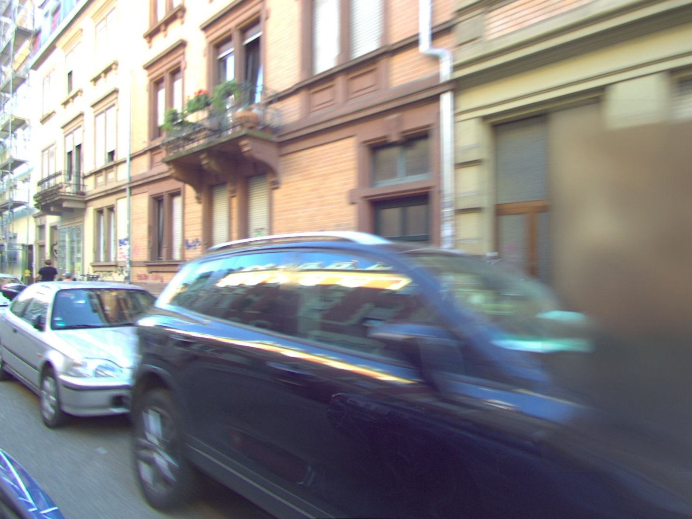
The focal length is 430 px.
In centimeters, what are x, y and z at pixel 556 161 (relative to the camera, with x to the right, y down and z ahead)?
(279, -126, 564)

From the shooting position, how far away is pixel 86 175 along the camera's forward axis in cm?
1666

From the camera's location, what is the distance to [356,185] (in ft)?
24.8

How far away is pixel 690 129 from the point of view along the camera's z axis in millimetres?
4719

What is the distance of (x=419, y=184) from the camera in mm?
6634

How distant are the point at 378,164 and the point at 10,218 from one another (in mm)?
26702

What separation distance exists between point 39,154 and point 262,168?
1796cm

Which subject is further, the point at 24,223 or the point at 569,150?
the point at 24,223

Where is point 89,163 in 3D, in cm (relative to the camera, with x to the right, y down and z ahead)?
(-971, -353, 1660)

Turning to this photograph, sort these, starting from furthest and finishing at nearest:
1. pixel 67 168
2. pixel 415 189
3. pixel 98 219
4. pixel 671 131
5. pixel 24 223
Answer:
1. pixel 24 223
2. pixel 67 168
3. pixel 98 219
4. pixel 415 189
5. pixel 671 131

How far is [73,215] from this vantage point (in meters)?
17.7

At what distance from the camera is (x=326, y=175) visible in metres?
8.06

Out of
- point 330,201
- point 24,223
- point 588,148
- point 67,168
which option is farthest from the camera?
point 24,223

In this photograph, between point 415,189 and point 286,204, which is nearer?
point 415,189

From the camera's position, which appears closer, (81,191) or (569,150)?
(569,150)

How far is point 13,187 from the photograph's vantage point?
78.0ft

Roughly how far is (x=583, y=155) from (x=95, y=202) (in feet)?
53.3

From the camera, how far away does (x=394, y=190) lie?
22.8 ft

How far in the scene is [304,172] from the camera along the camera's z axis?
8.47 metres

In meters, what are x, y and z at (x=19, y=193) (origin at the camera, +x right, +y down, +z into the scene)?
(-17.68, -3.50, 23.83)

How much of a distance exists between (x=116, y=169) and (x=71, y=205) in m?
3.14

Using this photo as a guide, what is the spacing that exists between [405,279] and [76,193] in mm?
17512

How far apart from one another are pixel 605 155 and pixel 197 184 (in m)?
9.03
